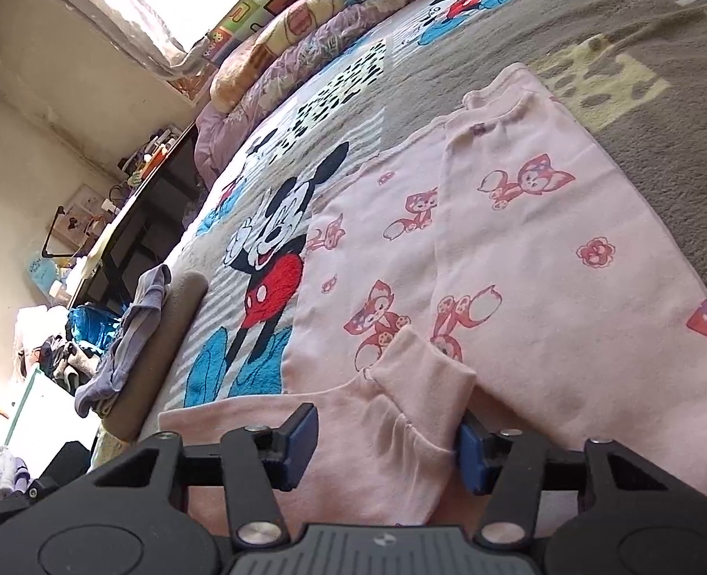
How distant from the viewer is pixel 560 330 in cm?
13.2

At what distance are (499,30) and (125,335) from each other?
21.97 inches

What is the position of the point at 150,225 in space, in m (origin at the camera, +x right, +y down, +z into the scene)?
(-1.138, -0.360, 2.115)

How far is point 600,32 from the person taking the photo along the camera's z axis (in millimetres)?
238

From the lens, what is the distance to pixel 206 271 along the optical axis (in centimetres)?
58.7

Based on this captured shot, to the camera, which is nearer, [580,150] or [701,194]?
[701,194]

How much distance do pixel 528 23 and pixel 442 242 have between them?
0.290m

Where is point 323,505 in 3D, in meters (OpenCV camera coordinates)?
(-0.013, 0.082, 0.142)

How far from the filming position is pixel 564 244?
0.505 feet

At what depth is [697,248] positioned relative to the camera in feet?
0.377

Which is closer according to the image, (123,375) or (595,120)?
(595,120)

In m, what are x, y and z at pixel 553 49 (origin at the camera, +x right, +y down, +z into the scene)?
(0.156, -0.195, 0.266)

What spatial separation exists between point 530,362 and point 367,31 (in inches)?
43.90

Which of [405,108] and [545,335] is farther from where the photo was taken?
[405,108]

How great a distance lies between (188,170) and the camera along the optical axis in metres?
1.985

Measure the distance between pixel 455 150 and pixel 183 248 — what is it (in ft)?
2.628

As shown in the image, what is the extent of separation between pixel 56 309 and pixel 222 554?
1639mm

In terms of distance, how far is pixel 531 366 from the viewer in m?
0.132

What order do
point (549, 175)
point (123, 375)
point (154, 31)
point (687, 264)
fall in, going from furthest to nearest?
point (154, 31)
point (123, 375)
point (549, 175)
point (687, 264)

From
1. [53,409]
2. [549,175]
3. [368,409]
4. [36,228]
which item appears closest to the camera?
[368,409]

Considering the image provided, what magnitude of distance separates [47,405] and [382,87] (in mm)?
1255

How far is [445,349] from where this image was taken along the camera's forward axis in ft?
0.537

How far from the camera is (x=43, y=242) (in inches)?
62.05
